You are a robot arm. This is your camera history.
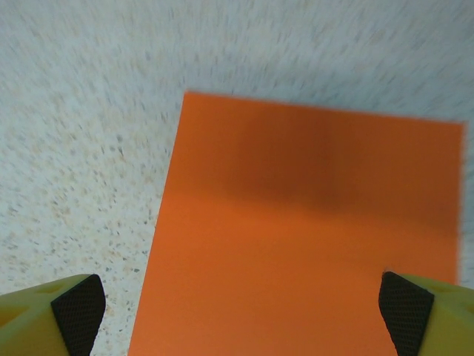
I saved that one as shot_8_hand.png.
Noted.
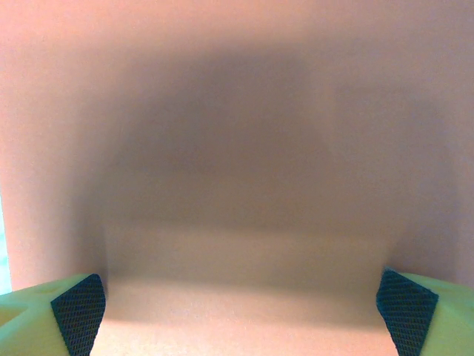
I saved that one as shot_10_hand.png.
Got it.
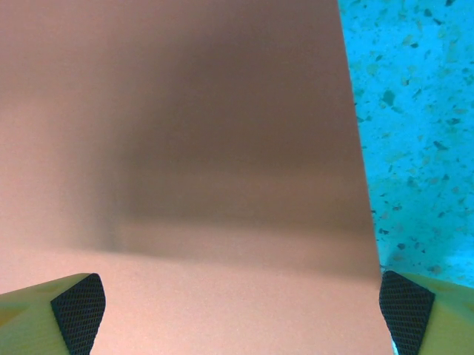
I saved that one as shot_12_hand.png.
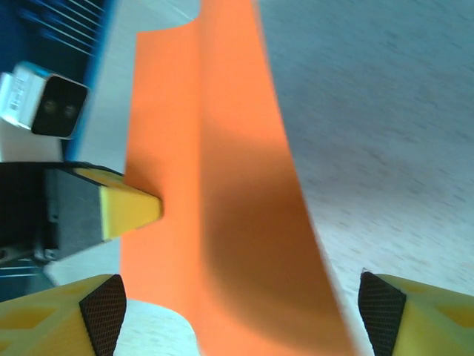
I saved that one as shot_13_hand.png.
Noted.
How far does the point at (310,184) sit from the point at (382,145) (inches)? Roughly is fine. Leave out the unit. 3
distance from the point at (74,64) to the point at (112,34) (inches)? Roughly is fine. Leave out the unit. 5
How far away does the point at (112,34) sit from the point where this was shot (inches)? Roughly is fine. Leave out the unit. 24
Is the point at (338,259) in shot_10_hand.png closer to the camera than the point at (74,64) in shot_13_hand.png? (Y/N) Y.
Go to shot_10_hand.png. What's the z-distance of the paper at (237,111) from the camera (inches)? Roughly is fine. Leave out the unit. 3
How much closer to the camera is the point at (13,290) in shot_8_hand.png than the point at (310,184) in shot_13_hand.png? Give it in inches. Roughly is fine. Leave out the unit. 3
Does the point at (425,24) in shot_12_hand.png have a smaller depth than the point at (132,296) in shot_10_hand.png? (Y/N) Y.
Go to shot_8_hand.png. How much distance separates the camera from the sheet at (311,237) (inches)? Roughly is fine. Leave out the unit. 7
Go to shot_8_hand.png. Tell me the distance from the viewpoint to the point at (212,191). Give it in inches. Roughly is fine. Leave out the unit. 8
